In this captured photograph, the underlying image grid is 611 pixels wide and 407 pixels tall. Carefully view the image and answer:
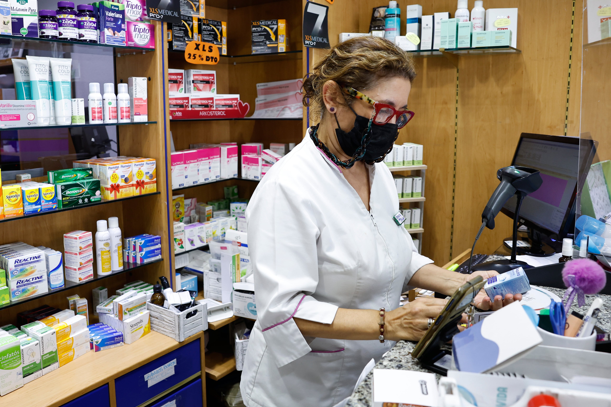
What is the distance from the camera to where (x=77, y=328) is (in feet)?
7.57

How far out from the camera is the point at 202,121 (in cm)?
350

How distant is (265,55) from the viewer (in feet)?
11.5

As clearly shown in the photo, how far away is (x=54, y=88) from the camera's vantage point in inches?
89.3

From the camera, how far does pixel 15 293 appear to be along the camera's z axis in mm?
2159

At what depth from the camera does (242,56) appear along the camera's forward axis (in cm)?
356

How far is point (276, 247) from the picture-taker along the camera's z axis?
1281 mm

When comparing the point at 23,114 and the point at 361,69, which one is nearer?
the point at 361,69

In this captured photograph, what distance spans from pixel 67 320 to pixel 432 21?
303 cm

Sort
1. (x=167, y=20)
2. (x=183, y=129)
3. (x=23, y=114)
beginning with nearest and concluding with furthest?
(x=23, y=114) < (x=167, y=20) < (x=183, y=129)

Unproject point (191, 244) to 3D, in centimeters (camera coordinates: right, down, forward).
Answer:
(-77, 28, 313)

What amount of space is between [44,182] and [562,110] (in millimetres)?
3268

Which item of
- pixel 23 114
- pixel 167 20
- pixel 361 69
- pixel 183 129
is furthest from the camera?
pixel 183 129

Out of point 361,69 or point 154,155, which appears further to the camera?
point 154,155

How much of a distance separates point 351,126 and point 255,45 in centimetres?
217

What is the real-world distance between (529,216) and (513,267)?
70cm

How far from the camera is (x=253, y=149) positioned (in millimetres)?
3434

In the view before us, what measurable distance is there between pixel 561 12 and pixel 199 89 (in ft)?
8.24

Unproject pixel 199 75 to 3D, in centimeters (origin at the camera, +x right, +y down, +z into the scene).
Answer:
(-72, -86, 313)

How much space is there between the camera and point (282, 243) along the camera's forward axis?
1.28 metres

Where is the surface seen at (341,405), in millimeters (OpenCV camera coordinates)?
(96, 534, 1213)

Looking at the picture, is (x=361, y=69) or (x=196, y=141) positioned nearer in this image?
(x=361, y=69)

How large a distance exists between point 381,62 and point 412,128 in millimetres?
2567
